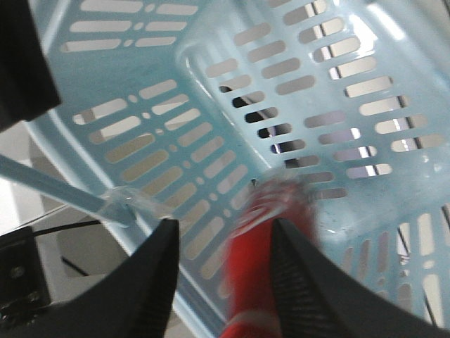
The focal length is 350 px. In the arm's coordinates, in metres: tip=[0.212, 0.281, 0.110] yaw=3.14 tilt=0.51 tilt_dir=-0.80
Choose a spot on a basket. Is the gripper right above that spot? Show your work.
Basket: at (141, 84)
Spot straight below the gripper: (278, 209)
Error right in the picture ≈ -0.140 m
Error up in the picture ≈ 0.093 m
Picture right, in the arm's axes = (cos(yaw), sin(yaw)) = (cos(3.14), sin(3.14)) = (-1.000, 0.002)
Picture up, in the arm's axes = (-sin(yaw), cos(yaw)) = (-0.002, -1.000)
Move = error right × picture right + error up × picture up = -0.140 × (-1.000, 0.002) + 0.093 × (-0.002, -1.000) = (0.140, -0.093) m
Target = tip + move = (0.212, 0.281) + (0.140, -0.093) = (0.352, 0.188) m
Length of the move = √(0.140² + (-0.093)²) = 0.168 m
Lined up (within 0.02 m)? 0.168 ≥ 0.02, so no
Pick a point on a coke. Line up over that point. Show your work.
Coke: at (256, 267)
Spot straight below the gripper: (278, 209)
Error right in the picture ≈ 0.001 m
Error up in the picture ≈ -0.020 m
Picture right, in the arm's axes = (cos(yaw), sin(yaw)) = (cos(3.14), sin(3.14)) = (-1.000, 0.002)
Picture up, in the arm's axes = (-sin(yaw), cos(yaw)) = (-0.002, -1.000)
Move = error right × picture right + error up × picture up = 0.001 × (-1.000, 0.002) + (-0.020) × (-0.002, -1.000) = (-0.001, 0.020) m
Target = tip + move = (0.212, 0.281) + (-0.001, 0.020) = (0.211, 0.301) m
Length of the move = √((-0.001)² + 0.020²) = 0.02002 m
Lined up before moving (within 0.02 m)? 0.02002 ≥ 0.02, so no
